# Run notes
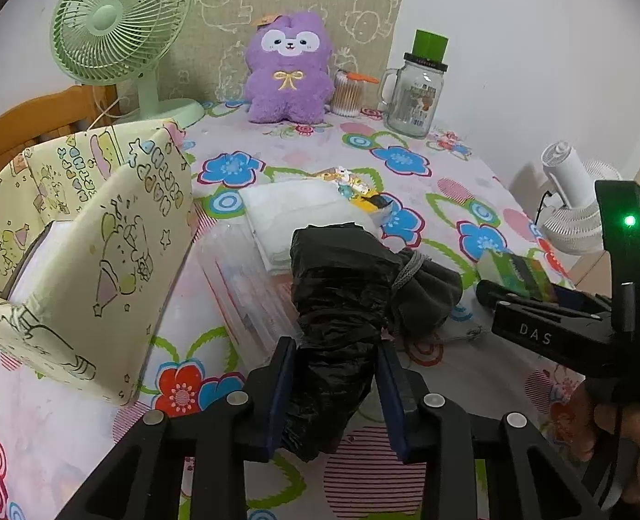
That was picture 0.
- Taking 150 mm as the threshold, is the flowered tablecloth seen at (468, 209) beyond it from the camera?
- yes
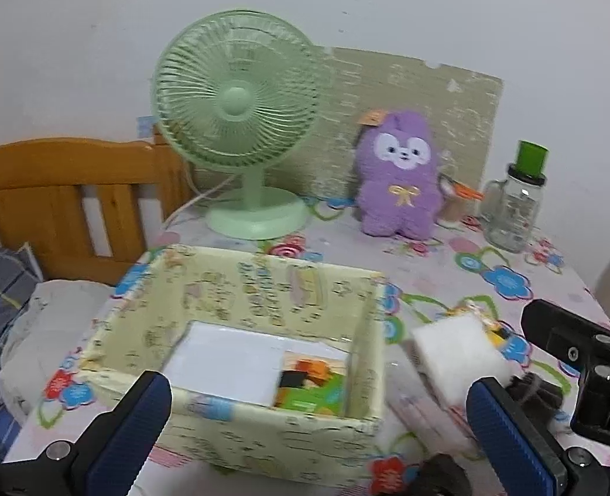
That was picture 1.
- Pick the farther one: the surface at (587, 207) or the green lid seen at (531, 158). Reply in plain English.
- The surface at (587, 207) is deeper.
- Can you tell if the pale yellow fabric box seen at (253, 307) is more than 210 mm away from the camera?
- yes
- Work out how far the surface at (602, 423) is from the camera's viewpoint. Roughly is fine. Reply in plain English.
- It's roughly 87 mm from the lens.
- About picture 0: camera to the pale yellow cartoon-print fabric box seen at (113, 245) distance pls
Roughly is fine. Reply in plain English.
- 99 mm.
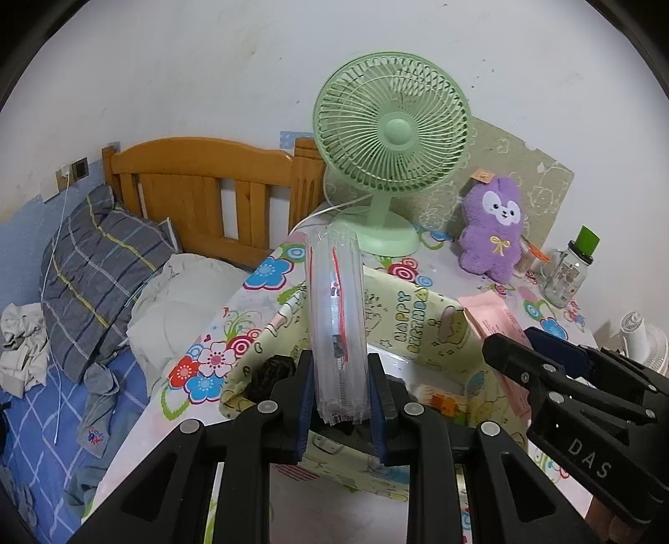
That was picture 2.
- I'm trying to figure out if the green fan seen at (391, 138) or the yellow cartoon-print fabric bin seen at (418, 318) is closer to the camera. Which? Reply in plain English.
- Looks like the yellow cartoon-print fabric bin.
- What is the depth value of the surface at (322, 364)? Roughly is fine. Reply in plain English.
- 107 mm, roughly.
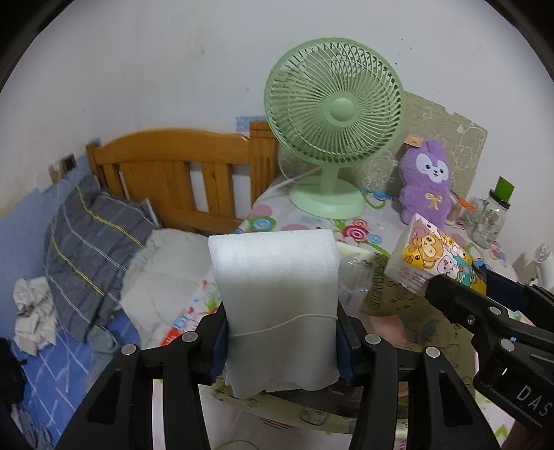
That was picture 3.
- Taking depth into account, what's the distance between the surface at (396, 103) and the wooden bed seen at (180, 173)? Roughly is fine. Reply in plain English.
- I'd say 599 mm.
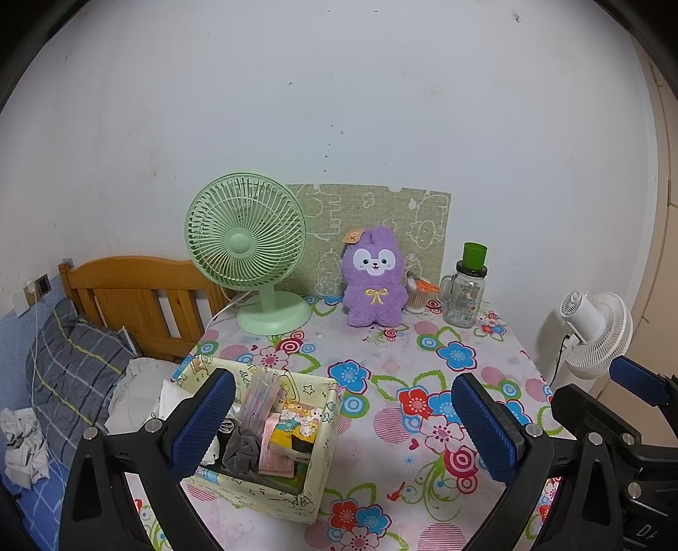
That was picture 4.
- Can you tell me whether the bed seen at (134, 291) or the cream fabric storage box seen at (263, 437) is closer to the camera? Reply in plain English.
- The cream fabric storage box is nearer.
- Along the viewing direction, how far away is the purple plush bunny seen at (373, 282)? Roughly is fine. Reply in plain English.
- About 504 mm.
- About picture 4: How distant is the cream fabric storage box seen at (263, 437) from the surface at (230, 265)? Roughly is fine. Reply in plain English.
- 263 mm or so.
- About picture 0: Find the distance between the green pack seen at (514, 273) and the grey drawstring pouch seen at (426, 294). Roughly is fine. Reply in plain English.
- I get 82 mm.
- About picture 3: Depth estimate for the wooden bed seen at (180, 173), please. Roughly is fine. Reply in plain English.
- 590 mm or so.
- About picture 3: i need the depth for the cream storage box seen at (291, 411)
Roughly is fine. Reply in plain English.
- The camera is 84 mm from the cream storage box seen at (291, 411).
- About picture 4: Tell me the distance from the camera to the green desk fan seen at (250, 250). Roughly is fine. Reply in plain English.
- It's 378 mm away.
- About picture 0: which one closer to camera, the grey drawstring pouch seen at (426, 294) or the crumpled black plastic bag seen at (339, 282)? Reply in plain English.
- Looks like the crumpled black plastic bag.
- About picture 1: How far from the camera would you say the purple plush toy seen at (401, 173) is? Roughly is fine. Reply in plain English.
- Roughly 504 mm from the viewpoint.
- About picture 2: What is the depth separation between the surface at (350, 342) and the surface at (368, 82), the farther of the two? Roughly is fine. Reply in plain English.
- I'd say 118 mm.
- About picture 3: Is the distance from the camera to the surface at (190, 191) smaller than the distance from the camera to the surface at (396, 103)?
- no
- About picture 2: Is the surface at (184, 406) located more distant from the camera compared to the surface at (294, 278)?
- no
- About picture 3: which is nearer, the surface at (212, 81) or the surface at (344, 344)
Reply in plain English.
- The surface at (344, 344) is nearer the lens.
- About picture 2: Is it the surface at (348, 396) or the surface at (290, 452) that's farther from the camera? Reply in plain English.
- the surface at (348, 396)
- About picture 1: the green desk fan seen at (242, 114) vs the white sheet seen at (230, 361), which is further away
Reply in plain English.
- The green desk fan lies farther out.
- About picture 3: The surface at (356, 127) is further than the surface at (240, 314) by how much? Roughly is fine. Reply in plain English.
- 151 mm farther.
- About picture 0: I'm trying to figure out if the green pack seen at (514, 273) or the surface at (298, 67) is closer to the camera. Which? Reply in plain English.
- The green pack seen at (514, 273) is the nearer one.
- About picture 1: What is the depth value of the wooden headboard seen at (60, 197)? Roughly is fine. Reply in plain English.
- 657 mm or so.
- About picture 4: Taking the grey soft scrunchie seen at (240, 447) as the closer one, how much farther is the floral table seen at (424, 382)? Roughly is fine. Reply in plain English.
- The floral table seen at (424, 382) is 160 mm farther back.
